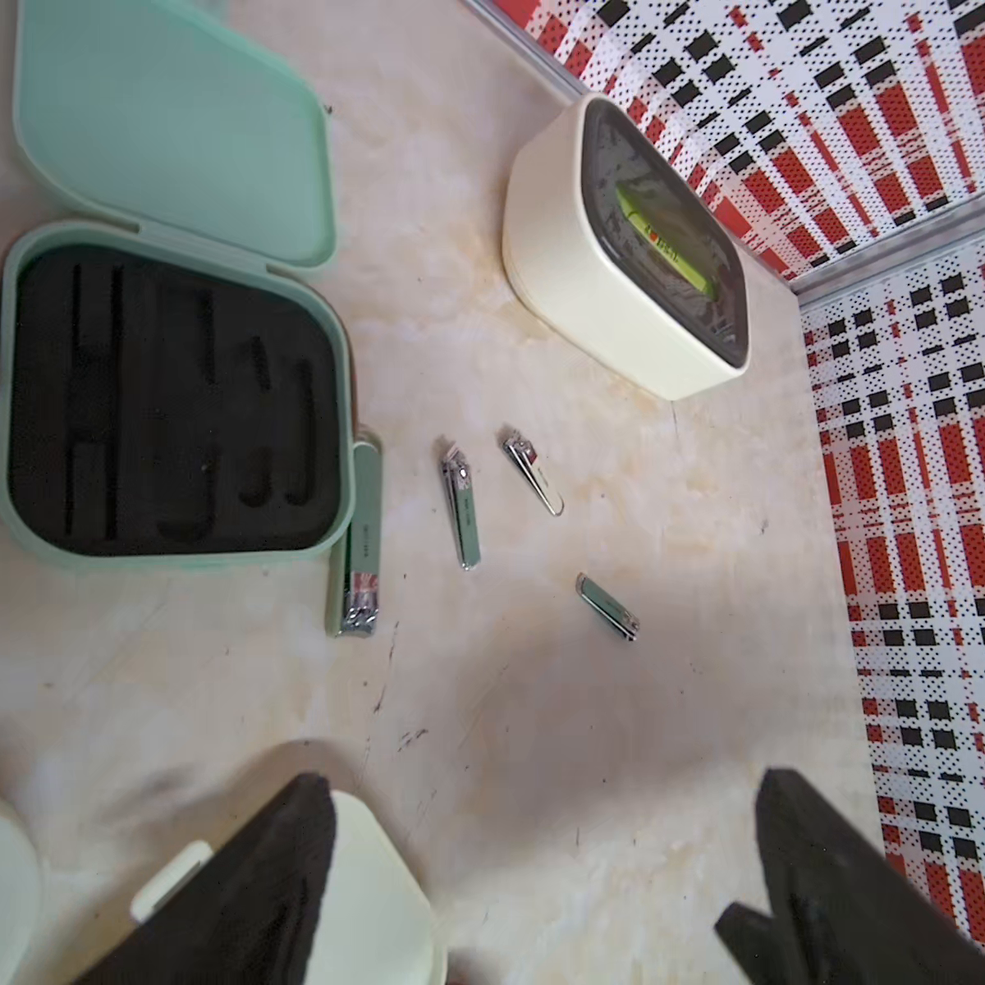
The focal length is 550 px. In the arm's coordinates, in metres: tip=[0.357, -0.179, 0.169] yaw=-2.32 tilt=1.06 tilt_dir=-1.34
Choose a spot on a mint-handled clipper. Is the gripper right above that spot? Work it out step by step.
Mint-handled clipper: at (357, 552)
Where the gripper would land: (241, 744)
Gap right in the image ≈ 0.029 m
Gap up in the image ≈ 0.068 m
Image right, in the arm's axes = (cos(yaw), sin(yaw)) = (cos(-2.32), sin(-2.32)) = (-0.681, -0.732)
Image up, in the arm's axes = (-sin(yaw), cos(yaw)) = (0.732, -0.681)
Move = gap right × image right + gap up × image up = 0.029 × (-0.681, -0.732) + 0.068 × (0.732, -0.681) = (0.030, -0.068) m
Target = tip + move = (0.357, -0.179) + (0.030, -0.068) = (0.387, -0.247) m
Length of the move = √(0.030² + (-0.068)²) = 0.074 m
Lined up (within 0.02 m)? 0.074 ≥ 0.02, so no
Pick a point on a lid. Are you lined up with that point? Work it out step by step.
Lid: at (171, 125)
Where the gripper would land: (241, 744)
Gap right in the image ≈ -0.065 m
Gap up in the image ≈ 0.208 m
Image right, in the arm's axes = (cos(yaw), sin(yaw)) = (cos(-2.32), sin(-2.32)) = (-0.681, -0.732)
Image up, in the arm's axes = (-sin(yaw), cos(yaw)) = (0.732, -0.681)
Move = gap right × image right + gap up × image up = -0.065 × (-0.681, -0.732) + 0.208 × (0.732, -0.681) = (0.197, -0.094) m
Target = tip + move = (0.357, -0.179) + (0.197, -0.094) = (0.554, -0.273) m
Length of the move = √(0.197² + (-0.094)²) = 0.218 m
Lined up (within 0.02 m)? 0.218 ≥ 0.02, so no
